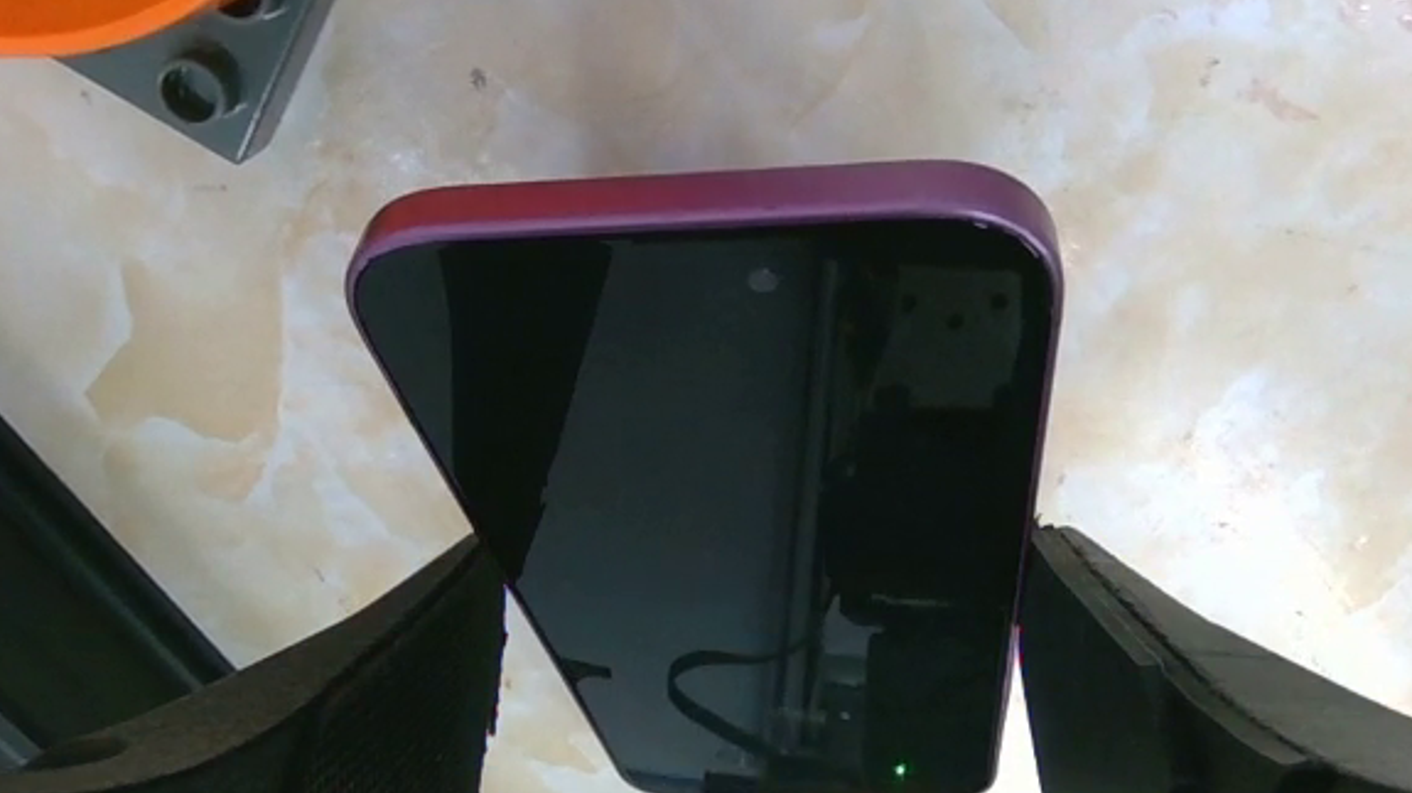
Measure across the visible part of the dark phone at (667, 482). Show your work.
Actual span: about 6.7 cm
Opposite edges: (450, 482), (1032, 482)
Span in the image = 1032 - 450 = 582 px
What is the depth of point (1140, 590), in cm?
11.9
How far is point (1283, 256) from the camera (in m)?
0.164
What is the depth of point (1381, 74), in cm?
15.0
